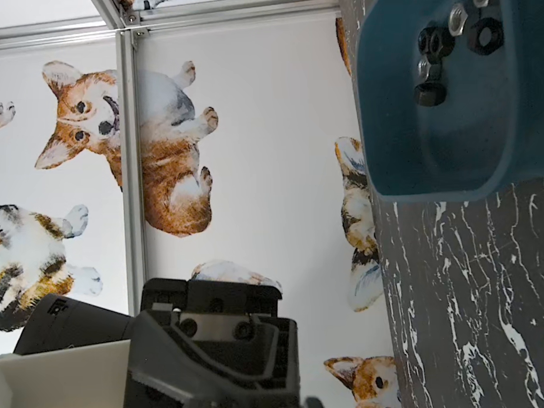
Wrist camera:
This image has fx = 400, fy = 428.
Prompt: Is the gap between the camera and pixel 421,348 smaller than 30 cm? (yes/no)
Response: No

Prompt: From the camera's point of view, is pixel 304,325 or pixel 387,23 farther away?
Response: Pixel 304,325

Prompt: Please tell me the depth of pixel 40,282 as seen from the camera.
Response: 71.0 cm

